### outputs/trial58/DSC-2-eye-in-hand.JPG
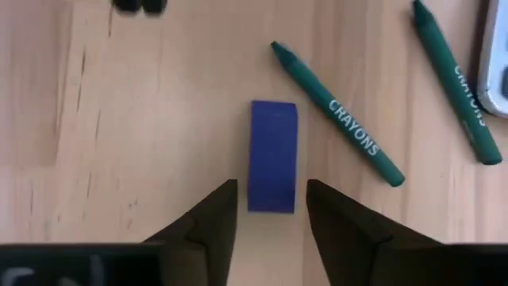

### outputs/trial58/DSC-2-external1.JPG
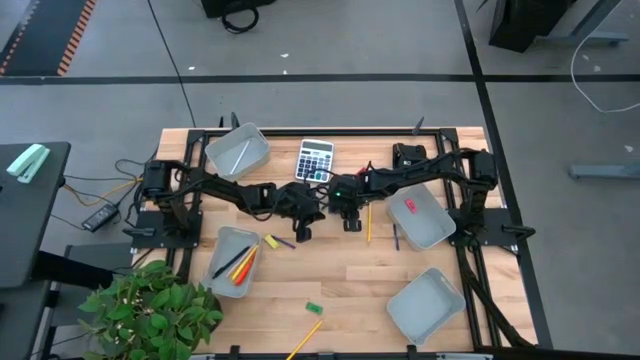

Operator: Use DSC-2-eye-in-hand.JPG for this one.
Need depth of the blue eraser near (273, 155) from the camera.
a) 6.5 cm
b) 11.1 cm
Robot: b
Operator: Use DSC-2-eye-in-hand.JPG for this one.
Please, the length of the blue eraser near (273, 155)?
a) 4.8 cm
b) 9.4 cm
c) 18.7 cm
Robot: a
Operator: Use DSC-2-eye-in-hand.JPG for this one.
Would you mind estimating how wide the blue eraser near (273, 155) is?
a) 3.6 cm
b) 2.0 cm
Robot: b
